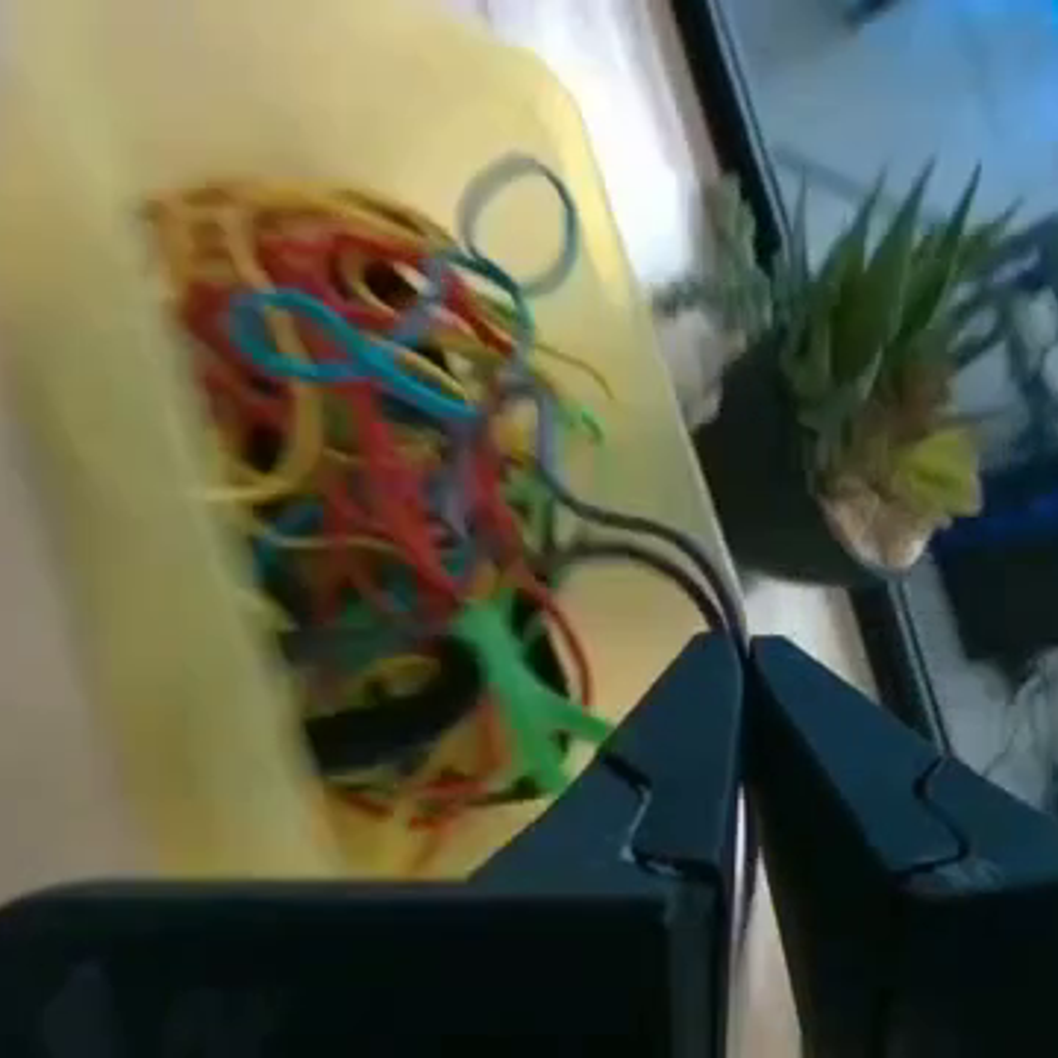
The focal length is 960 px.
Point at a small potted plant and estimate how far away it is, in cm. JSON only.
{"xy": [836, 454], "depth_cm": 30.2}
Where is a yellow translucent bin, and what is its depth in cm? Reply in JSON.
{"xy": [168, 92], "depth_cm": 19.3}
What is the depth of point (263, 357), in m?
0.18
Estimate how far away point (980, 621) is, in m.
2.64
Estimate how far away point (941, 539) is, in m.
2.68
